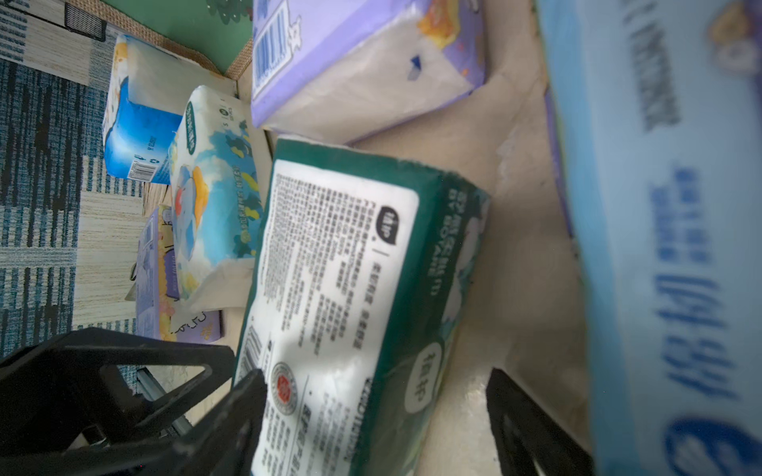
**Up-down offset from the TCP line to the green pack @ 374,227, per the wrist camera?
a) down by 55 millimeters b) up by 55 millimeters**
b)

**How far does the TCP still need to travel forward to reach the level of the green pack @ 374,227, in millimetres? No need to be exact.**
8 millimeters

